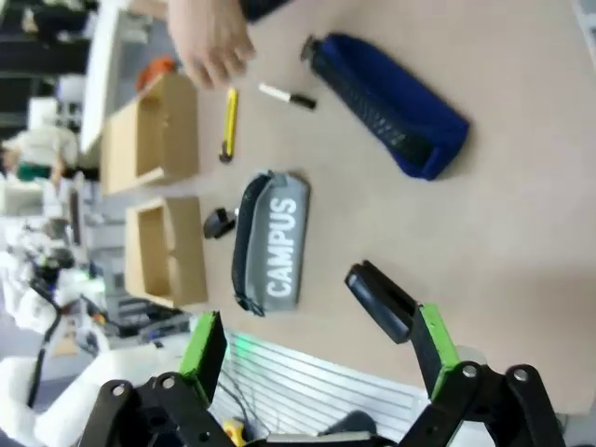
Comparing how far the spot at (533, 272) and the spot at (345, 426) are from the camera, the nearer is the spot at (533, 272).
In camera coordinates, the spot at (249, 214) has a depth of 47.3 centimetres.
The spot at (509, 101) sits 28.8 centimetres from the camera.
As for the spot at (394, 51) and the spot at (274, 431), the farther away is the spot at (274, 431).
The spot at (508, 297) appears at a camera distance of 30.6 centimetres.
